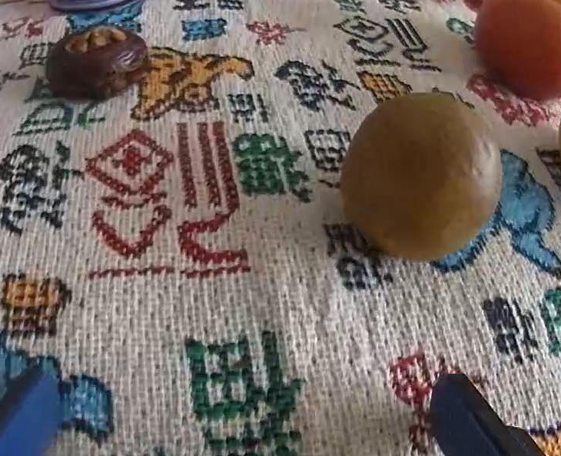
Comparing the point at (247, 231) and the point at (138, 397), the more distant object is the point at (247, 231).
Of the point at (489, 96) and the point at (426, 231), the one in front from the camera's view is the point at (426, 231).
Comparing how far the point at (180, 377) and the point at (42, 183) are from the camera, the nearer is the point at (180, 377).
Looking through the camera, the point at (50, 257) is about 13.1 cm away.
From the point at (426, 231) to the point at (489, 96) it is 12.2 cm.
